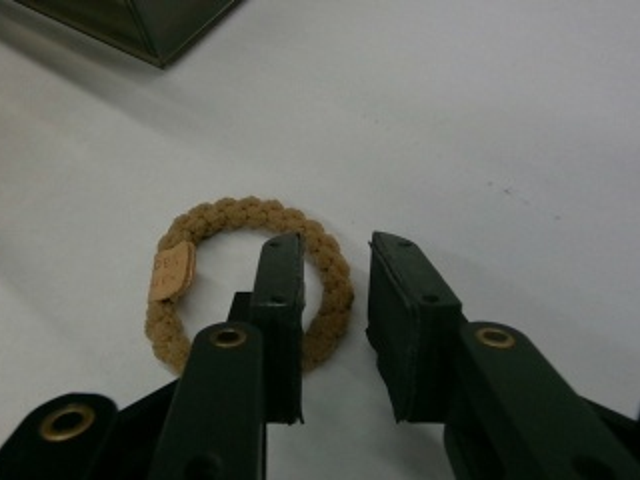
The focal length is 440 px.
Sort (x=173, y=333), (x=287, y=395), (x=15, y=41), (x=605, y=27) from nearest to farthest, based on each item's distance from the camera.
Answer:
(x=287, y=395) → (x=173, y=333) → (x=605, y=27) → (x=15, y=41)

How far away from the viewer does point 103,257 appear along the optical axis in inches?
5.06

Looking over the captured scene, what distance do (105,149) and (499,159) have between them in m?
0.132

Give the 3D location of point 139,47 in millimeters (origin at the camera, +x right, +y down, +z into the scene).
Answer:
(-69, -74, 162)

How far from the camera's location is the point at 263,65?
6.51 inches

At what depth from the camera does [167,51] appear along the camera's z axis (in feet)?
0.527

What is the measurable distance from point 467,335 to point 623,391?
61 millimetres

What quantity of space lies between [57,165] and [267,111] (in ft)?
0.250

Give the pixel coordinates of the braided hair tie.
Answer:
(327, 291)

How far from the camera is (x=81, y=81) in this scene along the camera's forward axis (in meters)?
0.168

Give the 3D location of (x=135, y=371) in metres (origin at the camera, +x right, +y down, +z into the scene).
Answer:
(-0.048, 0.034, 0.111)

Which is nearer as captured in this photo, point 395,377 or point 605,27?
point 395,377

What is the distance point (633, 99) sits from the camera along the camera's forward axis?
0.146 m

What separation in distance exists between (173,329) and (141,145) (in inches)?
2.90

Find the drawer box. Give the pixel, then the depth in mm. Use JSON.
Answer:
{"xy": [147, 25], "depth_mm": 147}

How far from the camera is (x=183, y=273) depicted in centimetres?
11.1

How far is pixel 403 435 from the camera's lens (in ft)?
0.331

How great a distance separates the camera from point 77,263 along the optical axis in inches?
5.04

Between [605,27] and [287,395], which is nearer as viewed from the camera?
[287,395]
